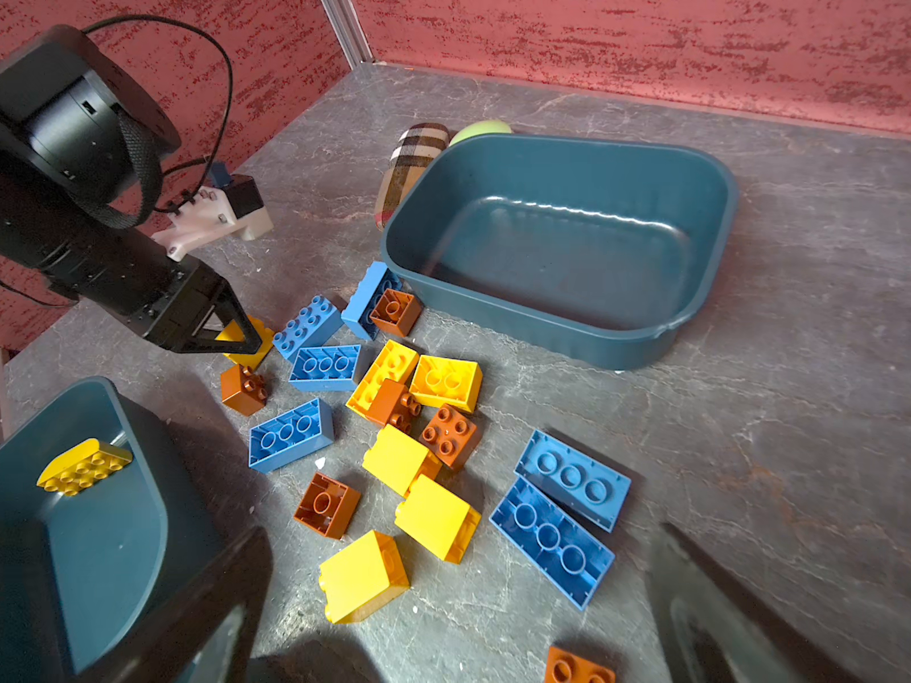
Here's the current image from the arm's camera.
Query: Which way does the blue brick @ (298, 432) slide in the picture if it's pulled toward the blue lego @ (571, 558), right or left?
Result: Right.
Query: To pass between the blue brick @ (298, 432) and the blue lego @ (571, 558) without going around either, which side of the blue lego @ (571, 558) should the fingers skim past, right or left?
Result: Left.
